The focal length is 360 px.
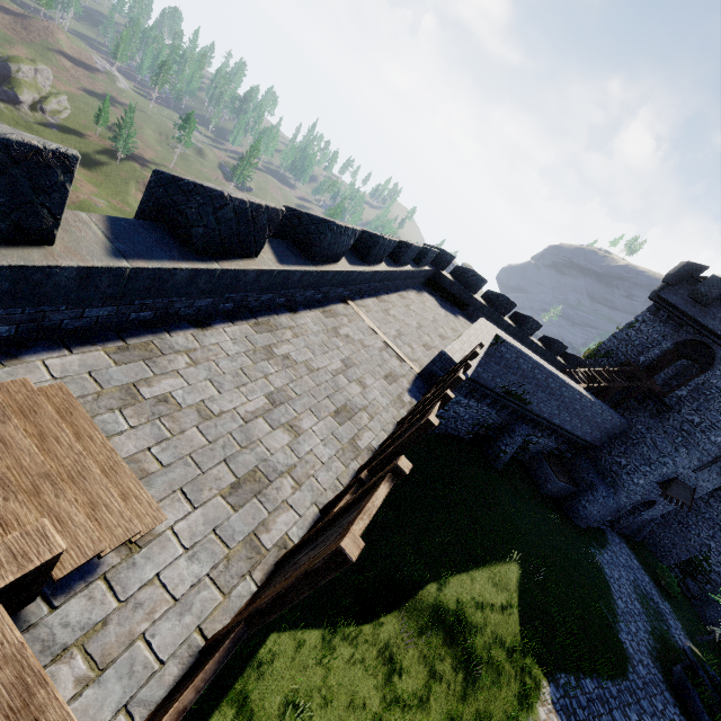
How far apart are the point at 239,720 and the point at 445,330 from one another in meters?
13.5

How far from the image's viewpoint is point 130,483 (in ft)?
11.3

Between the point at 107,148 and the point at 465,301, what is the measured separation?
252 feet

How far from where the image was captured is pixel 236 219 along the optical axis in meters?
5.09

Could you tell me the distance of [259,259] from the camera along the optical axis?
245 inches

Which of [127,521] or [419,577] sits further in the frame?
[419,577]

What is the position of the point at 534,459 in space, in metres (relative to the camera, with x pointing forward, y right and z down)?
(26.05, 12.58, 7.12)

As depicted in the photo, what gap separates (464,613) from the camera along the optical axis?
13.6 metres

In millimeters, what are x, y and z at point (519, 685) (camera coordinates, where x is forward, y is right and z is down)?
(12359, 5465, 11143)

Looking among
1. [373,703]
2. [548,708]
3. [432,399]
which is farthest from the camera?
[548,708]

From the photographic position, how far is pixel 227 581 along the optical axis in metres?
3.46

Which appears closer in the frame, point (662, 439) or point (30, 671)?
point (30, 671)

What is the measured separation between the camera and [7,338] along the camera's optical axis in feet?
11.9

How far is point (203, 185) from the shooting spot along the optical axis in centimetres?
472

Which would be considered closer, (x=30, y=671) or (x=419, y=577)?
(x=30, y=671)

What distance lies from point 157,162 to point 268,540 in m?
91.6

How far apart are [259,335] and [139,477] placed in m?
3.37

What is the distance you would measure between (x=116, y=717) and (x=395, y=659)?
12.1 meters

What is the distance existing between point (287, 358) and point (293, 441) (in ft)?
6.08

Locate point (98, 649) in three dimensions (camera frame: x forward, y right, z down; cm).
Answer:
(262, -191, 210)

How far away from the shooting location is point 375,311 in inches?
446

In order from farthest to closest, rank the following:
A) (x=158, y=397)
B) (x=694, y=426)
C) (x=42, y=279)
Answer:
(x=694, y=426) → (x=158, y=397) → (x=42, y=279)

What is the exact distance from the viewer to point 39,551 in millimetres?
2129
